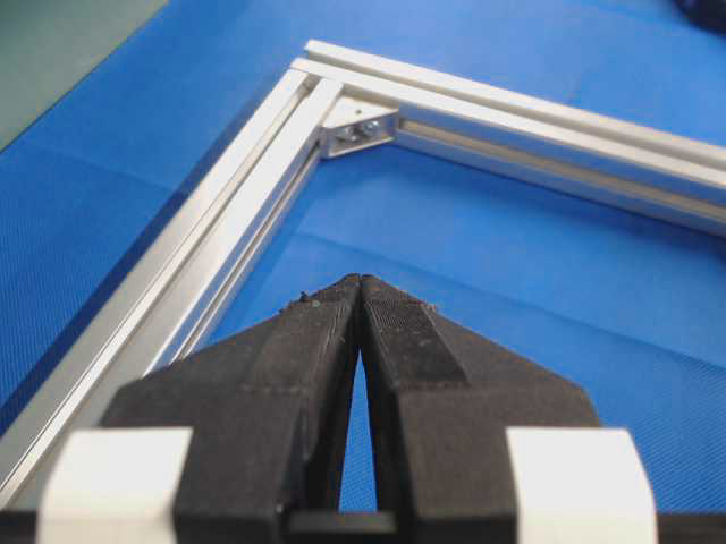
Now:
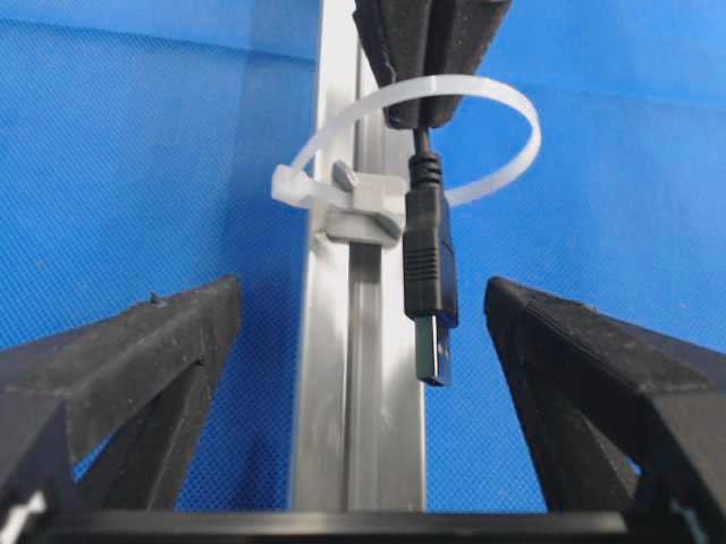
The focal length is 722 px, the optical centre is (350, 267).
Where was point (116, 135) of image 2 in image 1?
[675, 441]
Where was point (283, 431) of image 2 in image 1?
out of view
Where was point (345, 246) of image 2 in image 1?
out of view
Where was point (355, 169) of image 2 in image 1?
out of view
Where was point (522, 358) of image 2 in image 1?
on the gripper
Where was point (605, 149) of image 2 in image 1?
out of view
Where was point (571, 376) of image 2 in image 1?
on the gripper
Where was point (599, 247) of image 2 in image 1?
out of view
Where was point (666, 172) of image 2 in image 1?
out of view
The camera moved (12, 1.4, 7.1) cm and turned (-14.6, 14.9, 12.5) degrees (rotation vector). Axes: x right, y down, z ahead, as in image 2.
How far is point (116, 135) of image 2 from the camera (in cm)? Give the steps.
Match in image 1: (675, 441)
Lens distortion: small
Without the rotation = (675, 441) rotated by (14.6, -14.9, -12.5) degrees = (473, 200)
Shift in x = 473 - 116 = 357 px
Pixels from centre = 473 - 350 = 123 px
Depth = (focal length * move right - pixels from centre * move ahead) / shift = (722 * 12 - 123 * 7.1) / 357 = (8664 - 873.3) / 357 = 7790.7 / 357 = 21.8 cm
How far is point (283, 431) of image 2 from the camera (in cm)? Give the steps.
Match in image 1: out of view, so can't triangulate
Depth by eye ~ 18.1 cm
